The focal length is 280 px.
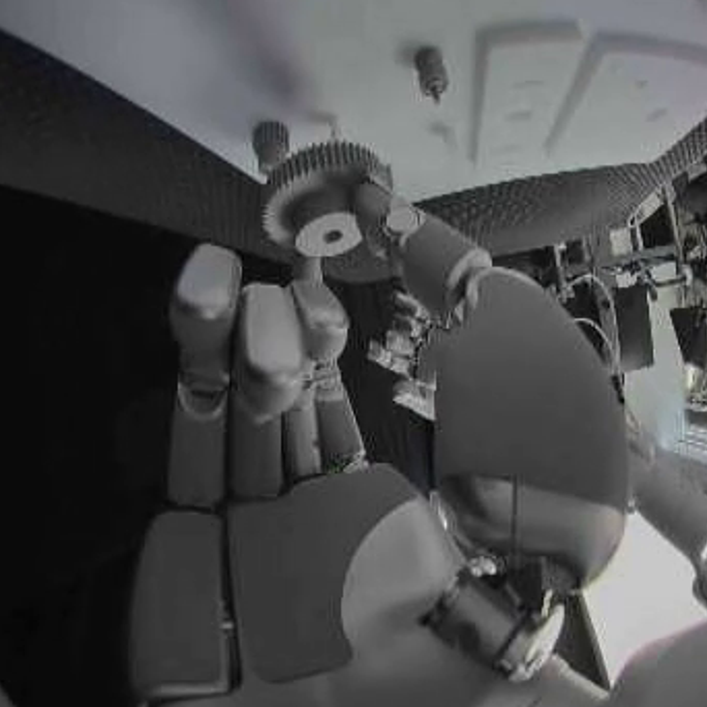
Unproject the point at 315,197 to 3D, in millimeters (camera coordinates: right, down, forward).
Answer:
(-17, -52, 109)

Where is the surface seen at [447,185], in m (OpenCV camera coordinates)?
(0.088, -0.125, 0.230)

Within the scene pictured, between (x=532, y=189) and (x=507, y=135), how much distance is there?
5.45 inches

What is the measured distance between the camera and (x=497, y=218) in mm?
332

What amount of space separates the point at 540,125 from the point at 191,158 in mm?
235

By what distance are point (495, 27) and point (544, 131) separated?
9.7 centimetres

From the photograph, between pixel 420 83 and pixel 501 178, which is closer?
pixel 420 83

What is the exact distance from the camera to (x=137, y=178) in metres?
0.147

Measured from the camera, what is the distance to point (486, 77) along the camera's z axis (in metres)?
0.098

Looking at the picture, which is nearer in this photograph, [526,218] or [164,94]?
[164,94]

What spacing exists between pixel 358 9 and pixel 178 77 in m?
0.084

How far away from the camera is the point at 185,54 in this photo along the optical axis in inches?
2.99

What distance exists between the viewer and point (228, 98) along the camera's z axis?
106 mm

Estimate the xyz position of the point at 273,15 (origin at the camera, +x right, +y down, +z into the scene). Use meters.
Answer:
(-0.033, -0.101, 0.071)

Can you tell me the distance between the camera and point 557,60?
3.16 inches

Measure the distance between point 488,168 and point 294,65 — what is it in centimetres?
18.0

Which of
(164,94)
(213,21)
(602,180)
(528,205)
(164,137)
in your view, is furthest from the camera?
(528,205)

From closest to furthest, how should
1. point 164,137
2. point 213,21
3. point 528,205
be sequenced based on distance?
point 213,21
point 164,137
point 528,205

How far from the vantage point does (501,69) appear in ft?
0.302

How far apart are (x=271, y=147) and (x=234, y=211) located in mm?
122

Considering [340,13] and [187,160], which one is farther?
[187,160]

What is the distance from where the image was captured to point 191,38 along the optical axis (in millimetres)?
70

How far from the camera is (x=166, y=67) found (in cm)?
7.8
